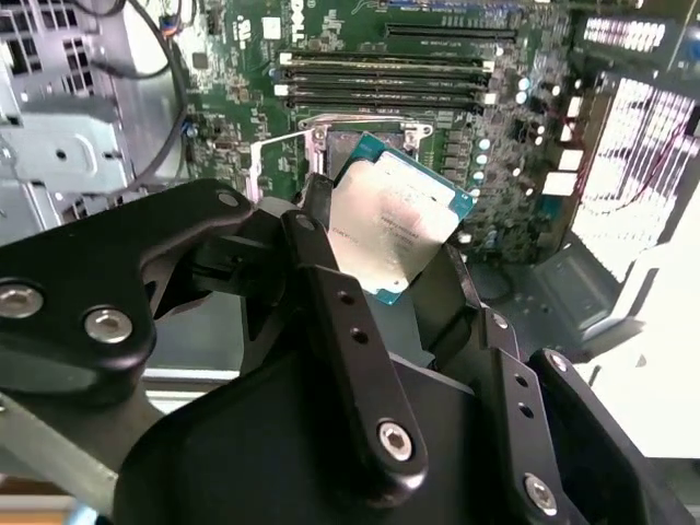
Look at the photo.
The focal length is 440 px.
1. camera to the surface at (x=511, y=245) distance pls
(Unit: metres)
0.390
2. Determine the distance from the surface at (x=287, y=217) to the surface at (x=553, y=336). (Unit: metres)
0.251
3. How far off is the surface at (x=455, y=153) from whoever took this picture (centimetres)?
34.3
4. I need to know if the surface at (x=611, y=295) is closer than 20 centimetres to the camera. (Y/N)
N
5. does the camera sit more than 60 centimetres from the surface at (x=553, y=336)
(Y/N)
N
